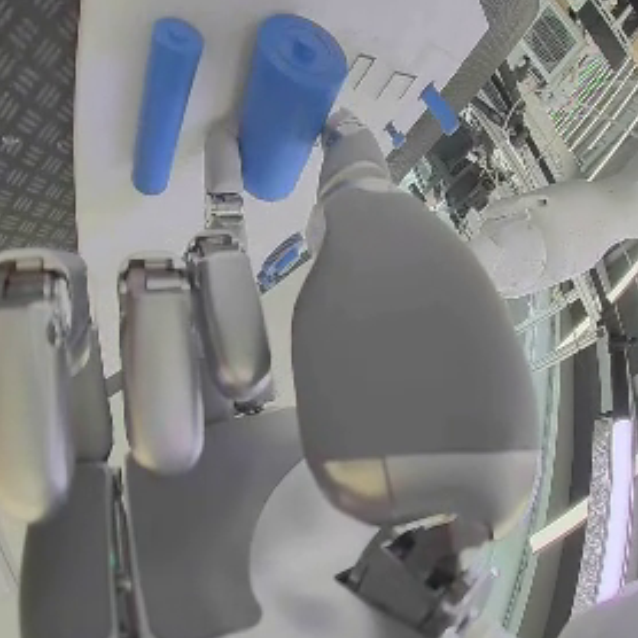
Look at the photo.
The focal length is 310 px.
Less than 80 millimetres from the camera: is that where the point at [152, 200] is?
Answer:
no
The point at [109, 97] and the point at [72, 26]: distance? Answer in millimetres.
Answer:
About 24 millimetres, straight-line.
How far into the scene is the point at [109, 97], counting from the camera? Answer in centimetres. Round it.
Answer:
That's 7 centimetres.
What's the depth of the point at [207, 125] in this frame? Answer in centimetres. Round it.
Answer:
Estimated at 11 centimetres.
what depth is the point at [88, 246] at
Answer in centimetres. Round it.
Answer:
12 centimetres.
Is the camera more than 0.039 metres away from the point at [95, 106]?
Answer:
yes
